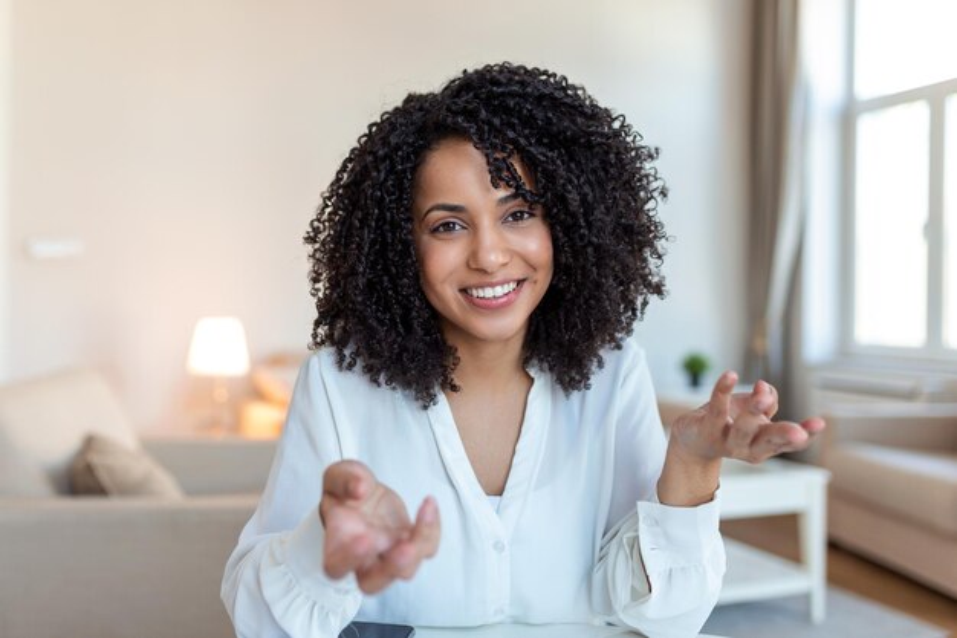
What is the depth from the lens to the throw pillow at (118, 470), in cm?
231.1
